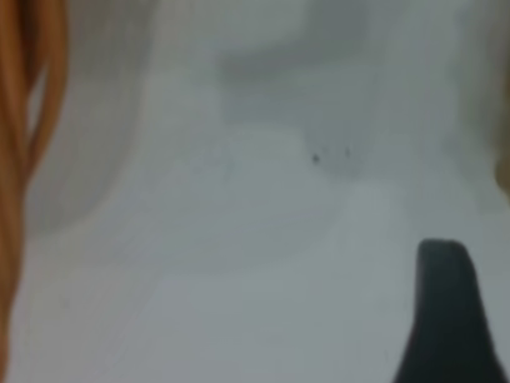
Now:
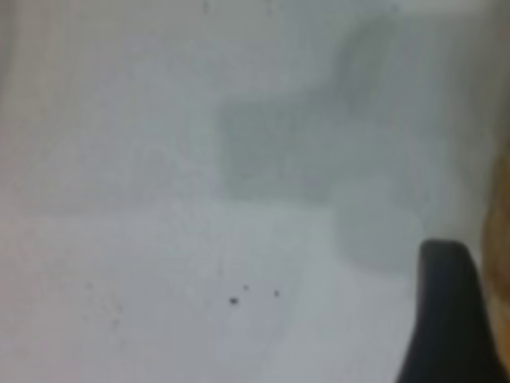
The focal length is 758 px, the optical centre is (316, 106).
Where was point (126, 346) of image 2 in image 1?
[225, 205]
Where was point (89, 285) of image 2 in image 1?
[201, 154]
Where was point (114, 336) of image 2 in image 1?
[216, 197]
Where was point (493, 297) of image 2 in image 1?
[506, 135]
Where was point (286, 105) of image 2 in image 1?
[355, 8]
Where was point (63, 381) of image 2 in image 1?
[173, 237]
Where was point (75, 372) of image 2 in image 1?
[184, 229]
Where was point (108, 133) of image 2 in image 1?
[226, 29]
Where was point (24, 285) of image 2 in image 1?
[152, 154]
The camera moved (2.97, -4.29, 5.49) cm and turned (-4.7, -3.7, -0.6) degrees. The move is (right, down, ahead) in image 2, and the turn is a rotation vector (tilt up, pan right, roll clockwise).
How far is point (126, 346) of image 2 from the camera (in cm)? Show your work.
Match in image 1: (225, 205)
Lens distortion: small
Without the rotation = (225, 205) rotated by (4.7, 3.7, 0.6) degrees = (274, 141)
Shift in y = 141 - 346 = -205 px
Pixels from centre = 141 - 106 = 35 px
Depth = (focal length * move down - pixels from centre * move ahead) / shift = (758 * (-4.29) - 35 * 5.49) / (-205) = (-3251.82 - 192.15) / (-205) = -3443.97 / (-205) = 16.8 cm
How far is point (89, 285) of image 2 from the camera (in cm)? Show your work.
Match in image 1: (201, 154)
Lens distortion: small
Without the rotation = (201, 154) rotated by (4.7, 3.7, 0.6) degrees = (251, 91)
Shift in y = 91 - 285 = -194 px
Pixels from centre = 91 - 106 = -15 px
Depth = (focal length * move down - pixels from centre * move ahead) / shift = (758 * (-4.29) - (-15) * 5.49) / (-194) = (-3251.82 - (-82.35)) / (-194) = -3169.47 / (-194) = 16.3 cm
